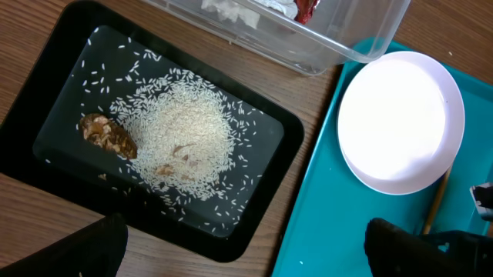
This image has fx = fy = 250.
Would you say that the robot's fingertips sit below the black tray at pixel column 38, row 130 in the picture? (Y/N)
Y.
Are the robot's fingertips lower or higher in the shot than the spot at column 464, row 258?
In the shot, the robot's fingertips appear higher than the spot at column 464, row 258.
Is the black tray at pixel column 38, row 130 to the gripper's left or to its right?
I'm going with left.
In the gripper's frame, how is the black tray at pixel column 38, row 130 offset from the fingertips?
Move 22.4 cm to the left, 3.6 cm down and 17.2 cm forward.
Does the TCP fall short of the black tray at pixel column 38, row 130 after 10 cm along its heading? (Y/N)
Y
